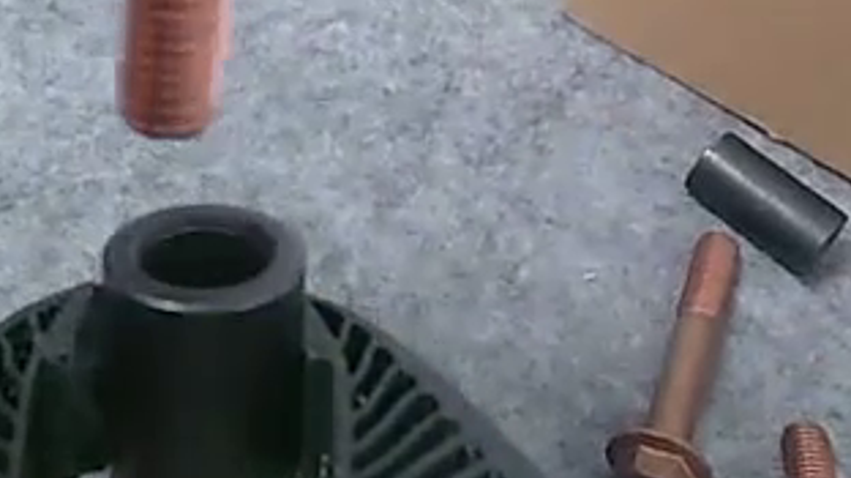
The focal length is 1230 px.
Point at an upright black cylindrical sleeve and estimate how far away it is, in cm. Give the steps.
Pixel: (200, 408)
Edges: (105, 408), (298, 408)
Apparent span = 298 − 105 = 193 px
True span ≈ 1.9 cm
Depth = focal length × true span ÷ apparent span = 1230 × 1.9 ÷ 193 = 12.1 cm
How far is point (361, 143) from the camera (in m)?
0.313
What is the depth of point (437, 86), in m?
0.328
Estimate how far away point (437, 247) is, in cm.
29.4
